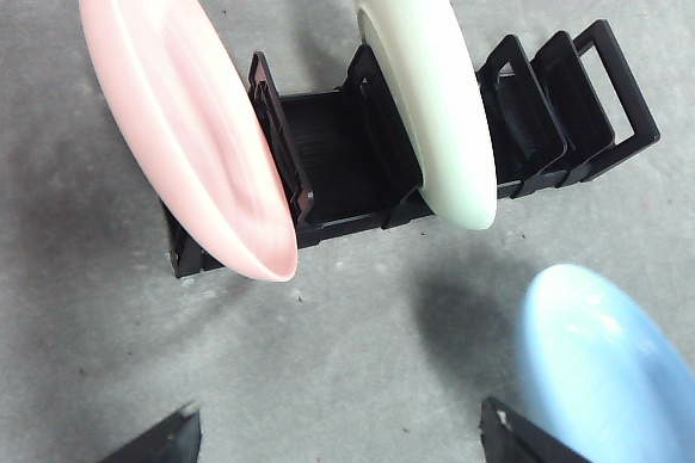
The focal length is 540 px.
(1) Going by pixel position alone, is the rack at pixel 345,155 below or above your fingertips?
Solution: above
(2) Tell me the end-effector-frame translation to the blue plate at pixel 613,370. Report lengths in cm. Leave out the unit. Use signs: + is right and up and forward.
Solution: 19.3, -12.2, 24.0
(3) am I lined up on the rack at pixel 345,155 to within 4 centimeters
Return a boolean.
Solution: true
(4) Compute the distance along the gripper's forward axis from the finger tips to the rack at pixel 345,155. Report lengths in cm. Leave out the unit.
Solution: 33.0
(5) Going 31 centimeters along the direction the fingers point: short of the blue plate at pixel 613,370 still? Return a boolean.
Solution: false
